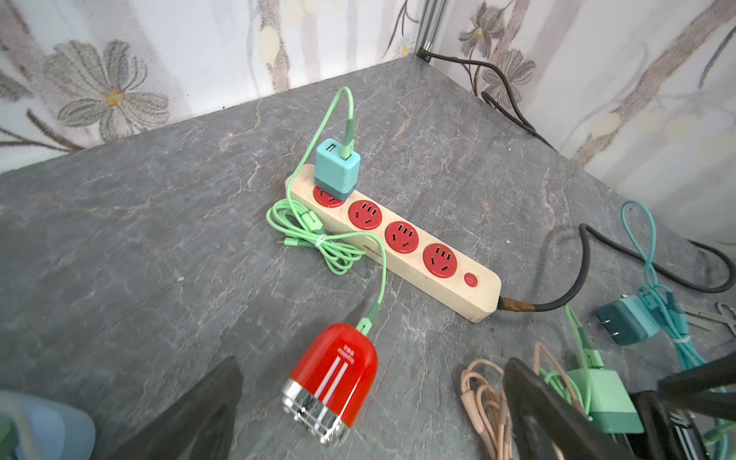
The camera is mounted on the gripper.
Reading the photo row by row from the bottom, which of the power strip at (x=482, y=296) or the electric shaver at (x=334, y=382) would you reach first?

the electric shaver

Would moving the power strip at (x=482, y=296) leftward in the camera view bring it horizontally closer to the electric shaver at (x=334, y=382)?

yes

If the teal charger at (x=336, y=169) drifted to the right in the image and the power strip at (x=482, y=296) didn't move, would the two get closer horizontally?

yes

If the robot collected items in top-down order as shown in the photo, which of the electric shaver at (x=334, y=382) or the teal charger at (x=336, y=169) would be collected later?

the electric shaver

